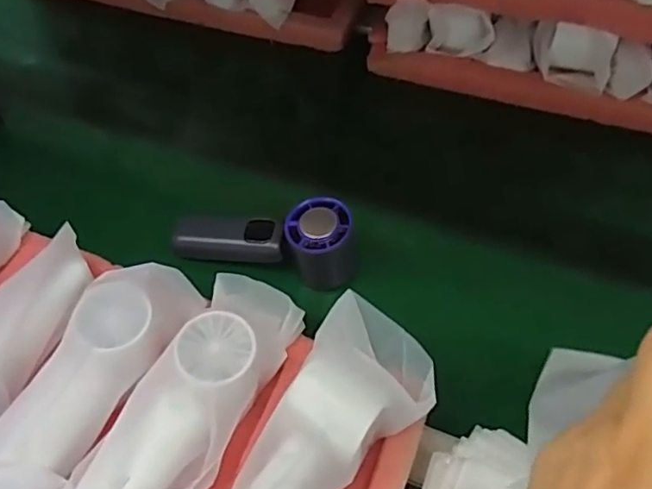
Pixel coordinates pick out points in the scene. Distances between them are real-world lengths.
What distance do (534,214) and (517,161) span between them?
6.5cm

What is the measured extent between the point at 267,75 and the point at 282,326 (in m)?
0.415

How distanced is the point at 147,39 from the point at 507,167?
1.516 ft

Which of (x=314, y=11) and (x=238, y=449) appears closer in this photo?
(x=238, y=449)

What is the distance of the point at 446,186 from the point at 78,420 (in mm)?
555

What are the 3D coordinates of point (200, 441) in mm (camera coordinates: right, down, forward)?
(-79, 123, 357)

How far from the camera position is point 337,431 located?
35.2 cm

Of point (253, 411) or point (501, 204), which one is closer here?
point (253, 411)

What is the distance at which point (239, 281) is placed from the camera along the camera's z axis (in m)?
0.419

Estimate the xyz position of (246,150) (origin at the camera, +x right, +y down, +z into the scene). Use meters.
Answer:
(-0.102, -0.118, 0.745)

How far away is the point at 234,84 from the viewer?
72.3 cm

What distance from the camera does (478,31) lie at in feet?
1.965

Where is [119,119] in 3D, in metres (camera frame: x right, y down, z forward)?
(-0.251, -0.151, 0.706)

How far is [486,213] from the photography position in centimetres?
74.8

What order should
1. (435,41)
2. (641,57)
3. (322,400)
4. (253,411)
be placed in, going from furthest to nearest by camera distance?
(435,41)
(641,57)
(253,411)
(322,400)

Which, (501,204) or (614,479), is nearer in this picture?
(614,479)

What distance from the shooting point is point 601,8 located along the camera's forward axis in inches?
21.60

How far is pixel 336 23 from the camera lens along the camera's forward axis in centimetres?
65.2

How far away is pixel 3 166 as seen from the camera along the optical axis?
620 mm

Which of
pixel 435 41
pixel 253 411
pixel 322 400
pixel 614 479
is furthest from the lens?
pixel 435 41

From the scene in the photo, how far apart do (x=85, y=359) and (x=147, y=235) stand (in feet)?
0.618

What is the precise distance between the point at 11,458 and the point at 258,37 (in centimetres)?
51.1

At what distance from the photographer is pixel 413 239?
23.26 inches
